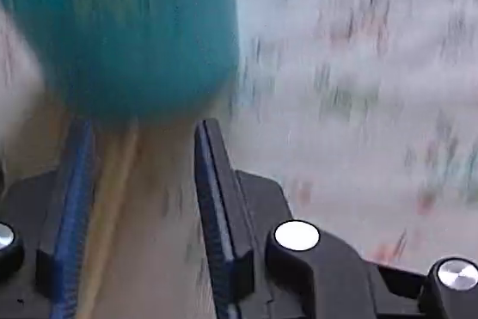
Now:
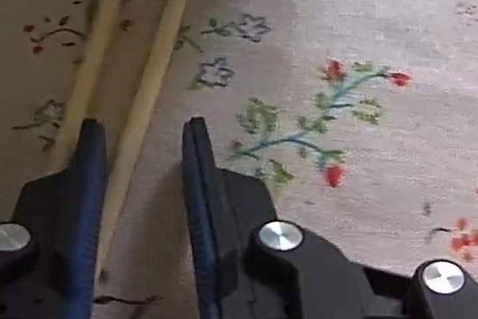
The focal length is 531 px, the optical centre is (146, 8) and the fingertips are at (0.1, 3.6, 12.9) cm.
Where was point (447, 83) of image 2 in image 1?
[346, 187]
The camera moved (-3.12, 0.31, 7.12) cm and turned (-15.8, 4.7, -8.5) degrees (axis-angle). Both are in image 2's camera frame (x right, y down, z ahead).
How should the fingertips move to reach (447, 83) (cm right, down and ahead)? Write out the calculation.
Match in image 1: (346, 187)
Lens distortion: too large to triangulate
Estimated depth ≈ 13.0 cm
Right of the camera ≈ 8.4 cm
Down from the camera ≈ 2.1 cm
Offset = (right, down, depth) − fingertips = (8.4, 2.1, 13.0) − (0.1, 3.6, 12.9) = (8.3, -1.5, 0.1) cm
Between the fingers? no
